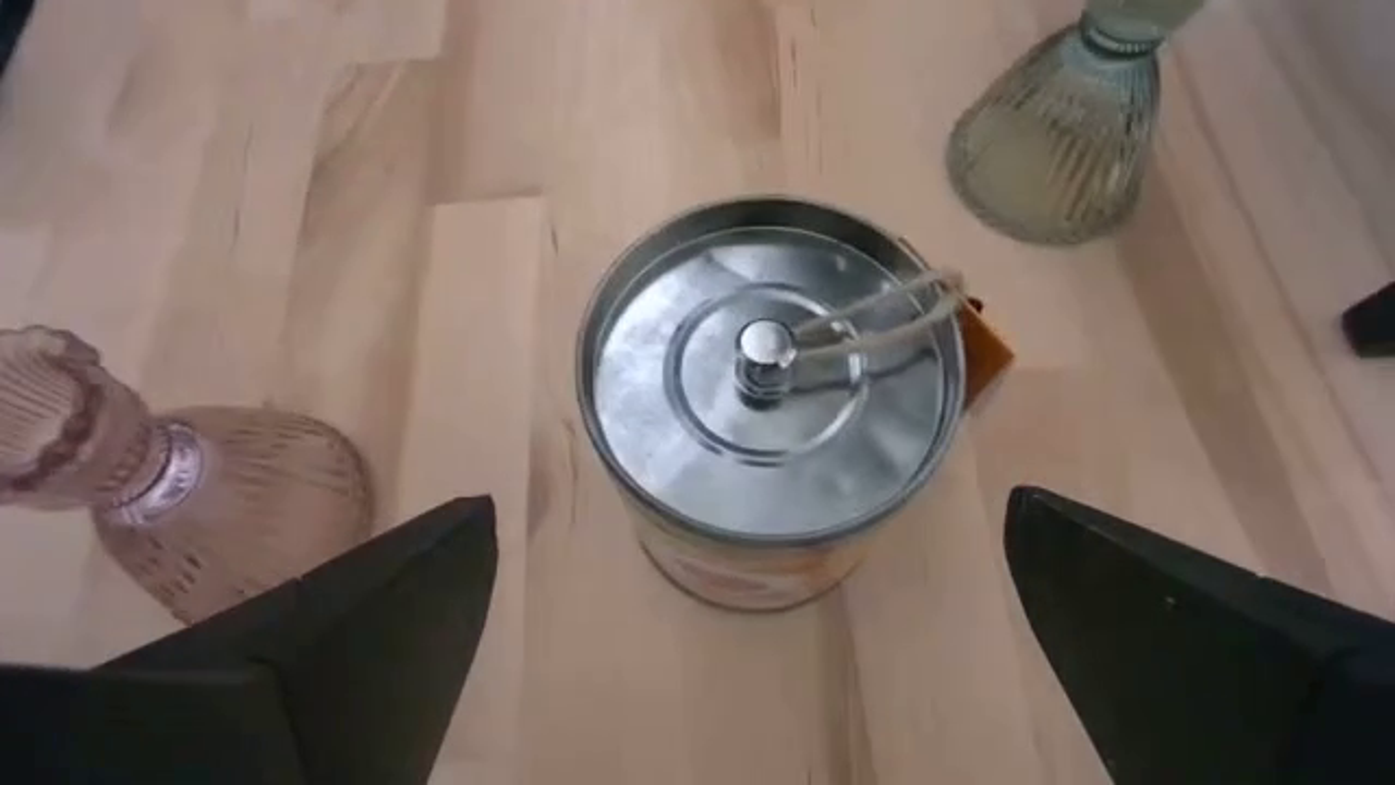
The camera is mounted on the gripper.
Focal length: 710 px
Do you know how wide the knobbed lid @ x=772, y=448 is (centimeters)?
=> About 7.4 centimeters
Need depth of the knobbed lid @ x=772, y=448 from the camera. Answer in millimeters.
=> About 135 millimeters
